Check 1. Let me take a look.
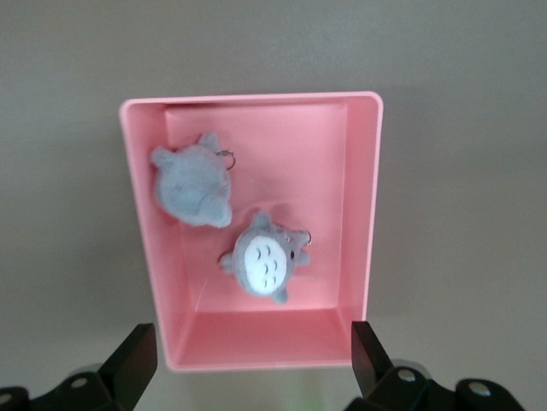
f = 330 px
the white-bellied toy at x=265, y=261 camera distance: 389 millimetres
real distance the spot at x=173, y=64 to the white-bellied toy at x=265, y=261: 249 millimetres
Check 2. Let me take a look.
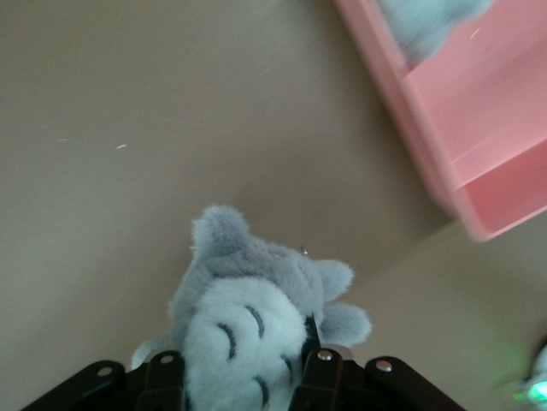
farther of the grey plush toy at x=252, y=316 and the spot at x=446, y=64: the spot at x=446, y=64
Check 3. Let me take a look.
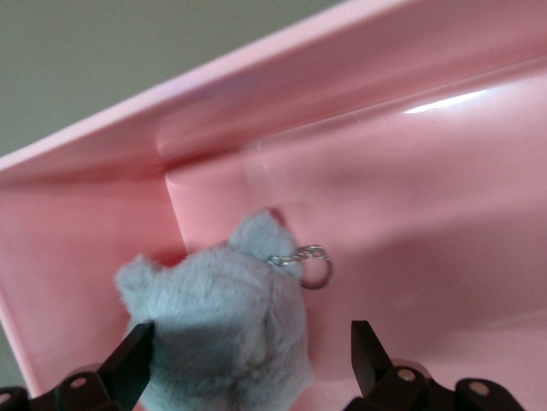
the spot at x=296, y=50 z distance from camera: 61 millimetres
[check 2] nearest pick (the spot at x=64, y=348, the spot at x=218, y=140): the spot at x=218, y=140
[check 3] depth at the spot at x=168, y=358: 137 millimetres
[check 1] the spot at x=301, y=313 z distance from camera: 490 millimetres
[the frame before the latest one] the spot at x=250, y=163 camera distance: 391 millimetres
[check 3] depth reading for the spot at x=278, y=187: 176 millimetres
